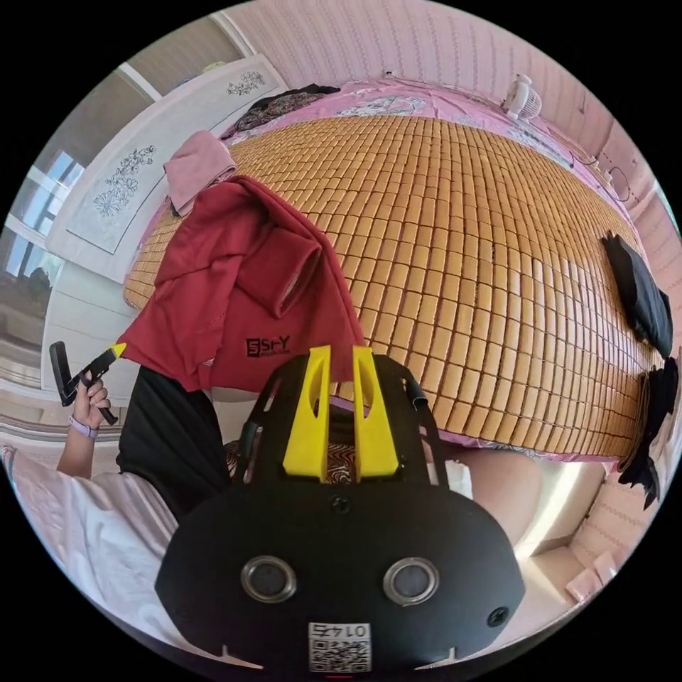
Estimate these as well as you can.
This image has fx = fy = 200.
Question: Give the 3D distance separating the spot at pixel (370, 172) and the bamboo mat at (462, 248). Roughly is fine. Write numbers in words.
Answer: Twenty-five centimetres.

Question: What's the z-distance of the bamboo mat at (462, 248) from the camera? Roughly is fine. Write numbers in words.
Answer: Twenty-four centimetres.

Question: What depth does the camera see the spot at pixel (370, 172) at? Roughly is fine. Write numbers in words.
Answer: Thirty centimetres.

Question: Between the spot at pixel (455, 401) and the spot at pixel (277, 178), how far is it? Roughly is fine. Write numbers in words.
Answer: Fifty-seven centimetres.

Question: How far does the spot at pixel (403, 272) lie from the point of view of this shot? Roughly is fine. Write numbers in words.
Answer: Twenty-five centimetres.

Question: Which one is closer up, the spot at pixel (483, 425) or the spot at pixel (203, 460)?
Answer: The spot at pixel (483, 425).

